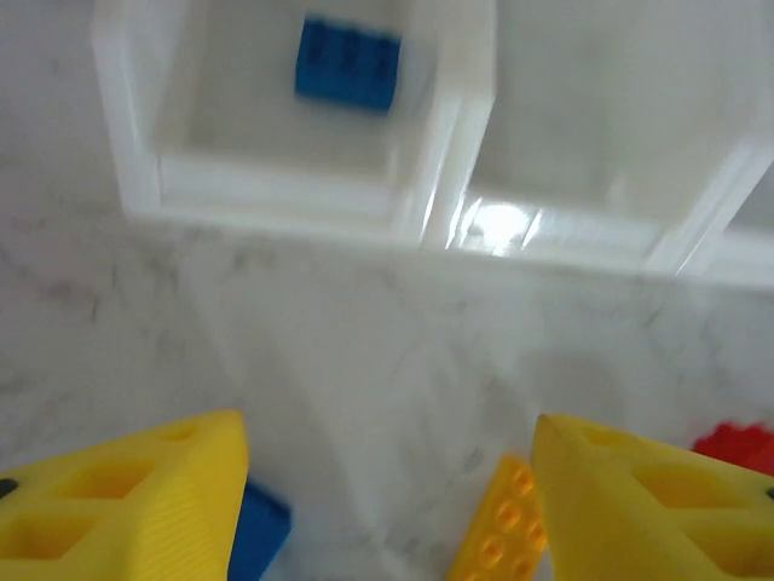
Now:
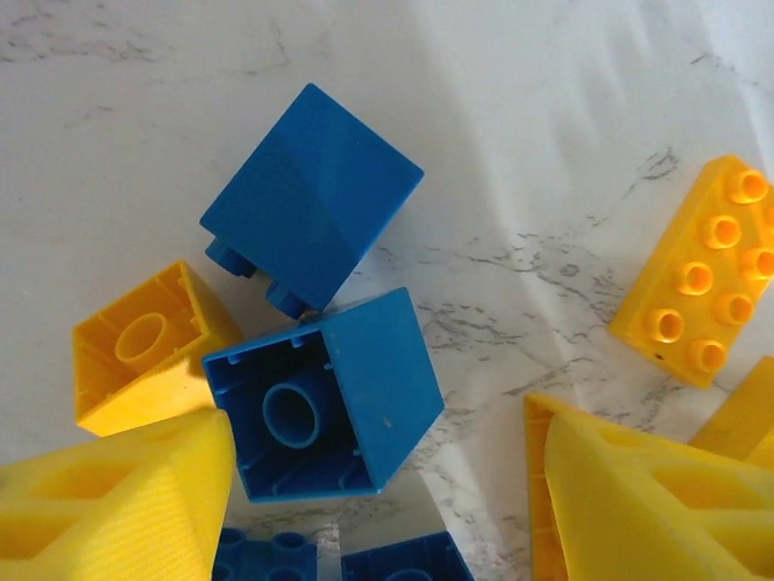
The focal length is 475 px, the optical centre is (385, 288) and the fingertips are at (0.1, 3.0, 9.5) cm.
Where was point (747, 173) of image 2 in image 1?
[522, 470]
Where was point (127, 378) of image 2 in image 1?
out of view
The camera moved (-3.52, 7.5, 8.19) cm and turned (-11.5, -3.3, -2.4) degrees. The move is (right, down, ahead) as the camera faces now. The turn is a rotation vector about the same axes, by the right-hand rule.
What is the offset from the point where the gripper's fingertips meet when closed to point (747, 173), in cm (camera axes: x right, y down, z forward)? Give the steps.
In image 1: (522, 470)
Lens distortion: small
Without the rotation = (522, 470) rotated by (11.5, 3.3, 2.4) degrees = (538, 375)
Parallax in x = 538 - 747 = -209 px
Pixels from centre = 538 - 385 = 153 px
Depth = (focal length * move right - pixels from centre * move ahead) / parallax = (475 * (-3.52) - 153 * 8.19) / (-209) = (-1672 - 1253.07) / (-209) = -2925.07 / (-209) = 14.0 cm
Right of the camera = (x - centre x) * depth / focal length = (747 - 385) * 14.0 / 475 = 10.7 cm
Down from the camera = (y - centre y) * depth / focal length = (173 - 288) * 14.0 / 475 = -3.4 cm
From the fingertips = (right, down, depth) - fingertips = (10.7, -3.4, 14.0) - (0.1, 3.0, 9.5) = (10.6, -6.4, 4.5) cm
Between the fingers? no
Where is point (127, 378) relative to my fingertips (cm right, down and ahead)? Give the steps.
In image 1: out of view, so can't triangulate
Depth ≈ 11.1 cm
Right of the camera = (x - centre x) * depth / focal length = (127 - 385) * 11.1 / 475 = -6.0 cm
Down from the camera = (y - centre y) * depth / focal length = (378 - 288) * 11.1 / 475 = 2.1 cm
From the fingertips = (right, down, depth) - fingertips = (-6.0, 2.1, 11.1) - (0.1, 3.0, 9.5) = (-6.1, -0.9, 1.6) cm
Between the fingers? no
